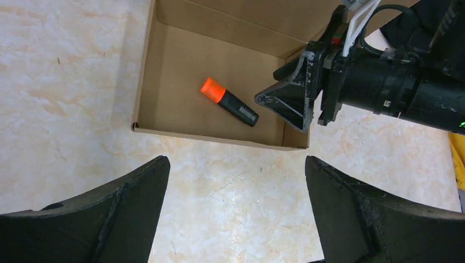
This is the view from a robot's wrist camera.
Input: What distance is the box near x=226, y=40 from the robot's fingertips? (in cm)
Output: roughly 31.8 cm
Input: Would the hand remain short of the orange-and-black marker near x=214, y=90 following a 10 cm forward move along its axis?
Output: yes
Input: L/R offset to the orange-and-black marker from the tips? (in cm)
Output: 3.4 cm to the left
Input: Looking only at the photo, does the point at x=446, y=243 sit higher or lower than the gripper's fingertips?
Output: lower
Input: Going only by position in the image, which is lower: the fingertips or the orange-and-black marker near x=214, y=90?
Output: the fingertips
